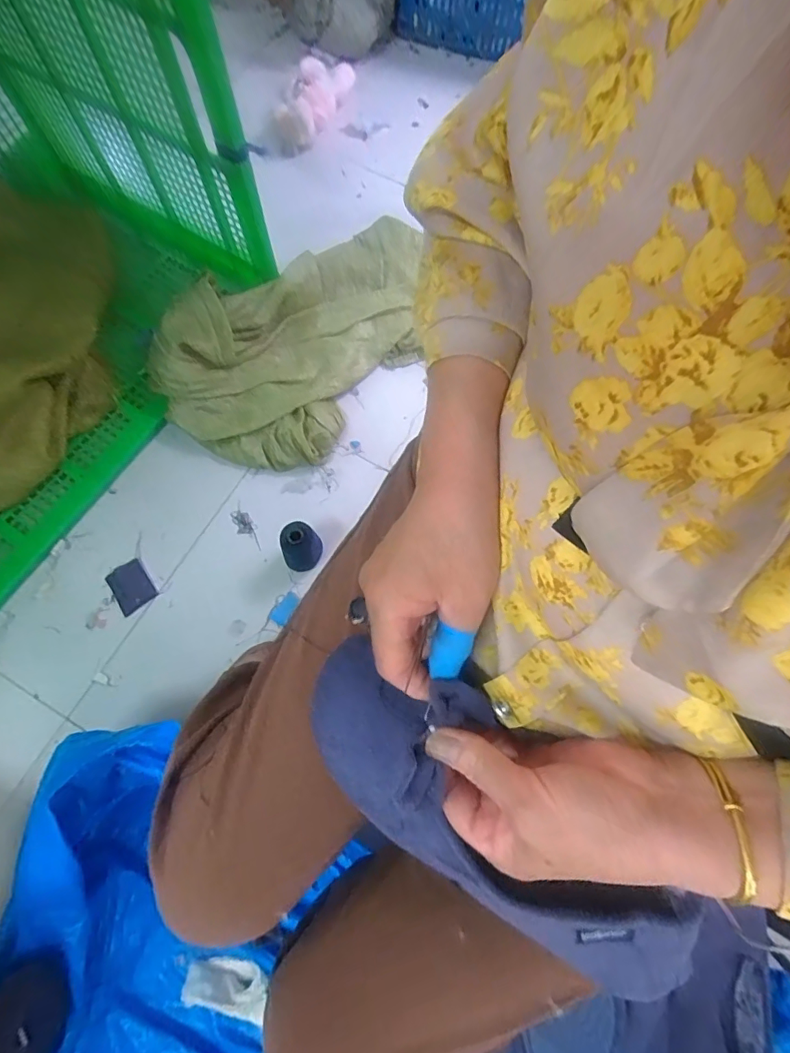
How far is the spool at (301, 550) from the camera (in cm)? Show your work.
Endpoints: (301, 521), (301, 573)
Real span ≈ 8.4 cm
Span in the image = 573 − 521 = 52 px
Focal length ≈ 500 px
Depth = focal length × real span ÷ span in the image = 500 × 8.4 ÷ 52 = 80.8 cm
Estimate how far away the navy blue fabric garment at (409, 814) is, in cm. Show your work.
Endpoints: (331, 654), (676, 989)
Real span ≈ 26.6 cm
Span in the image = √((676 − 331)² + (989 − 654)²) = 481 px
Depth = focal length × real span ÷ span in the image = 500 × 26.6 ÷ 481 = 27.7 cm
